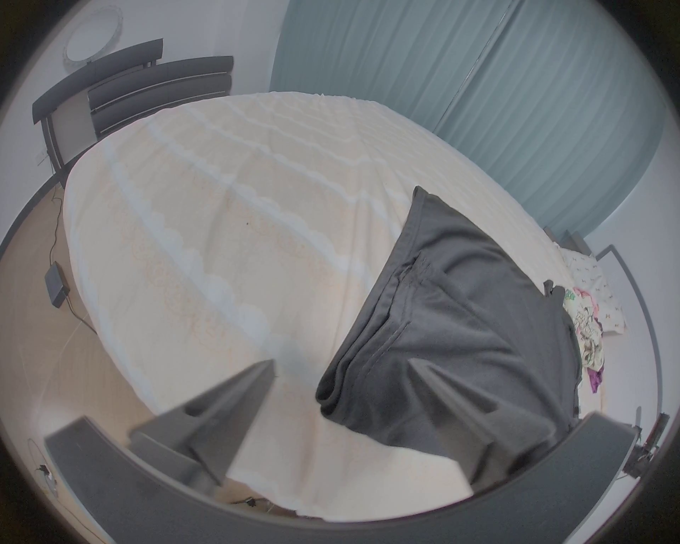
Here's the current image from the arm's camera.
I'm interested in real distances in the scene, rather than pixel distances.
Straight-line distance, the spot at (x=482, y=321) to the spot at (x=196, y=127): 44 cm.
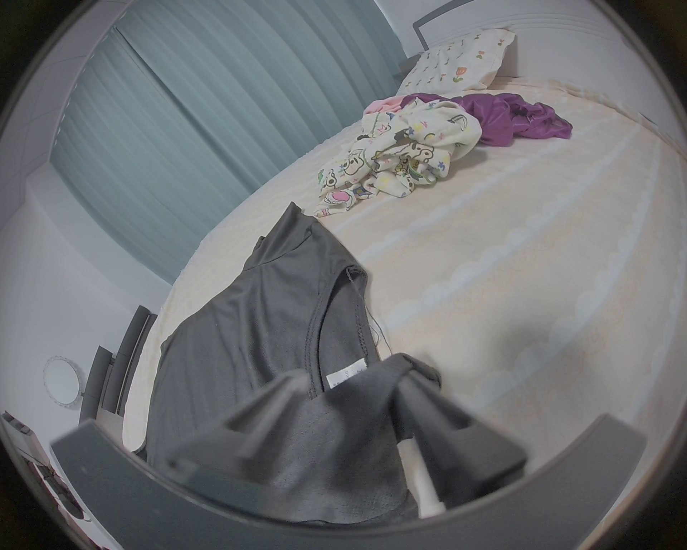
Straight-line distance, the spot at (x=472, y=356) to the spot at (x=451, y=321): 3 cm.
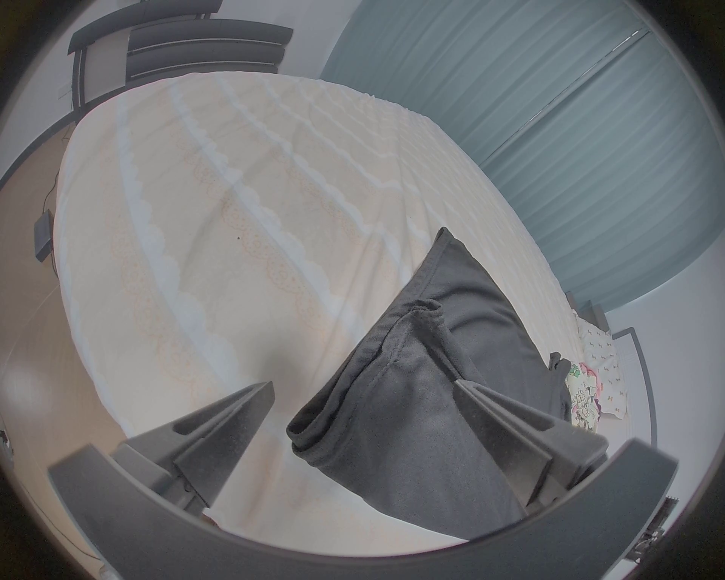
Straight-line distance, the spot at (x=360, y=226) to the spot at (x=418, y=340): 11 cm.
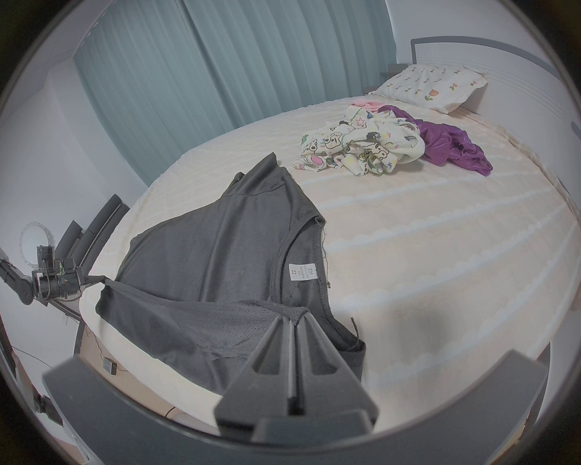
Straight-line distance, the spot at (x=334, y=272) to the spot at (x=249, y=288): 11 cm.
